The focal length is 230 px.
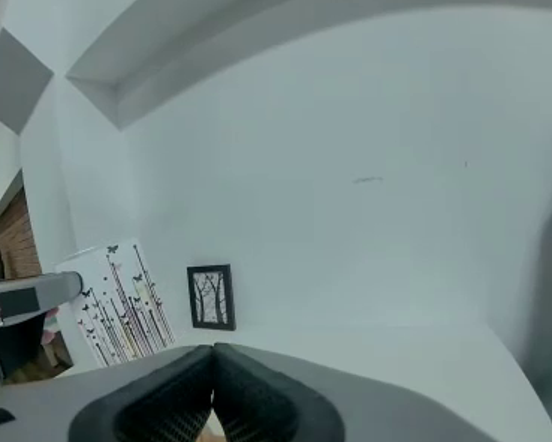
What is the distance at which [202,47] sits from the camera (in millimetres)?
433

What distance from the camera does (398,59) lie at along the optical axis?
0.349 metres

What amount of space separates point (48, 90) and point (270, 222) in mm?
676

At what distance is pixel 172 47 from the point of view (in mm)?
450

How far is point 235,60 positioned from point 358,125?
0.918ft

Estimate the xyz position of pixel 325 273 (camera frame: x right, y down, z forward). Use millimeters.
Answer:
(97, 99, 439)

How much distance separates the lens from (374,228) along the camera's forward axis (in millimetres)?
405

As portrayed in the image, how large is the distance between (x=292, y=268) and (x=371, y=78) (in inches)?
14.94

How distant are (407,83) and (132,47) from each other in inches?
23.48

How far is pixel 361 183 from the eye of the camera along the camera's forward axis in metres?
0.402

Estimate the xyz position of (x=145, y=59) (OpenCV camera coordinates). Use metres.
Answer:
(-0.322, -0.448, 0.471)

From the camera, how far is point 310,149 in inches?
16.43

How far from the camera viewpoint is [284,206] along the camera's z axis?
17.52 inches

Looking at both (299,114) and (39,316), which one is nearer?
(39,316)

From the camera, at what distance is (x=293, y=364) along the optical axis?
3.02 inches

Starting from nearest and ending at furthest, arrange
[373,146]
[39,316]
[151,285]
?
[39,316] → [151,285] → [373,146]

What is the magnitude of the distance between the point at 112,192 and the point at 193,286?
0.334 meters

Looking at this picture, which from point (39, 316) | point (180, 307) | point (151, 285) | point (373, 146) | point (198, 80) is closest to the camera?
point (39, 316)

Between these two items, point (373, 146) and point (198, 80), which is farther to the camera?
point (198, 80)

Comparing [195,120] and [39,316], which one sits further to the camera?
[195,120]

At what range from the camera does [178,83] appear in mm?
463

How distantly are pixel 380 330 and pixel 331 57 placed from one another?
20.08 inches

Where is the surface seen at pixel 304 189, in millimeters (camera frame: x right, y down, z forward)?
(53, -58, 430)
